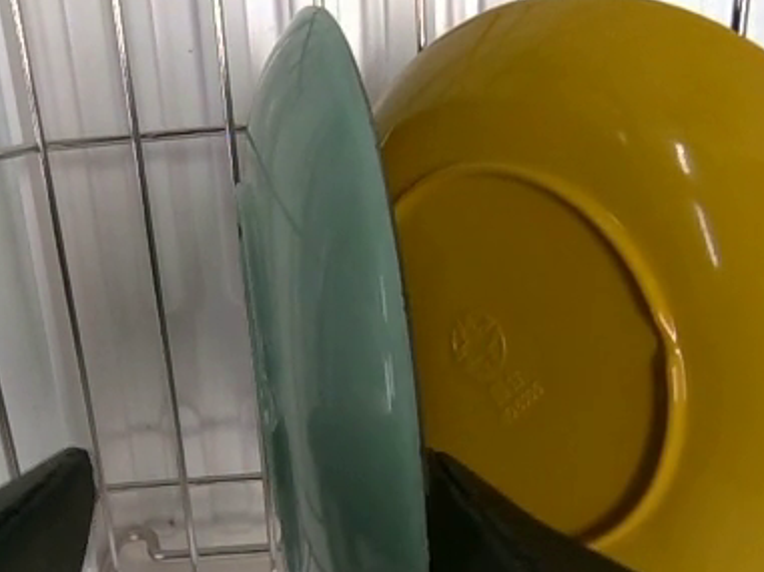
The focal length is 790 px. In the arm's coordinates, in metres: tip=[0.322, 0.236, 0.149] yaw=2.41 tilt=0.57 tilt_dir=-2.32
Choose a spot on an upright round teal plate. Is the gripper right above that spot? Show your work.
Upright round teal plate: at (341, 388)
Going straight down, the gripper lands at: (267, 308)
Gap right in the picture ≈ 0.013 m
Gap up in the picture ≈ 0.027 m (measured in the arm's xy plane; from this camera angle, the point appears below the landing spot)
Picture right, in the arm's axes = (cos(yaw), sin(yaw)) = (cos(2.41), sin(2.41)) = (-0.744, 0.668)
Picture up, in the arm's axes = (-sin(yaw), cos(yaw)) = (-0.668, -0.744)
Move = gap right * picture right + gap up * picture up = 0.013 * (-0.744, 0.668) + 0.027 * (-0.668, -0.744) = (-0.028, -0.011) m
New position = tip + move = (0.322, 0.236) + (-0.028, -0.011) = (0.294, 0.225) m
Distance to move = sqrt((-0.028)^2 + (-0.011)^2) = 0.030 m
Lined up (within 0.02 m)? 0.030 >= 0.02, so no
